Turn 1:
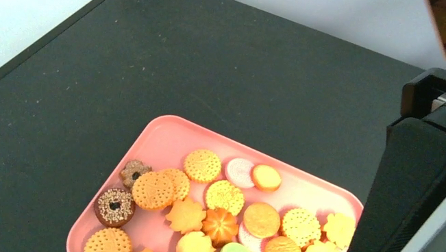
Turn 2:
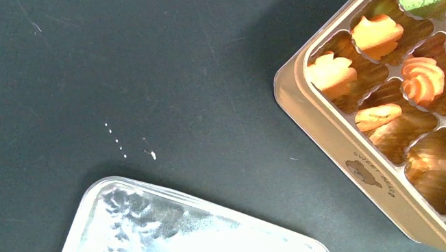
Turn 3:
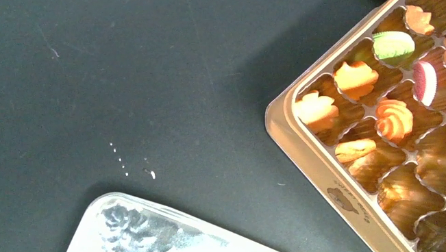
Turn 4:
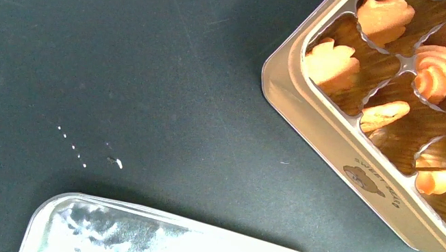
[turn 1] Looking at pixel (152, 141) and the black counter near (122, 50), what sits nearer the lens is pixel (152, 141).
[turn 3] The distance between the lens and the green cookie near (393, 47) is 239 mm.
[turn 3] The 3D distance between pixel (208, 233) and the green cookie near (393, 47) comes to 206 mm.
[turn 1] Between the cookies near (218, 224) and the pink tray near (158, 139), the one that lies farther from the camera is the pink tray.
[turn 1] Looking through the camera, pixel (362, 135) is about 460 mm away.
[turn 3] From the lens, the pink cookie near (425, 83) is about 233 mm away.
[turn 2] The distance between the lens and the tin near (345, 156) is 208 mm.
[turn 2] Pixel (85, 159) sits 208 mm from the camera.
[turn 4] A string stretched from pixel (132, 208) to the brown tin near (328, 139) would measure 121 mm.
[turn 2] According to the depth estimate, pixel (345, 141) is 191 mm from the camera.
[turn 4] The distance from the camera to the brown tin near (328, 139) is 171 mm.
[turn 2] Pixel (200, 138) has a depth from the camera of 220 mm.
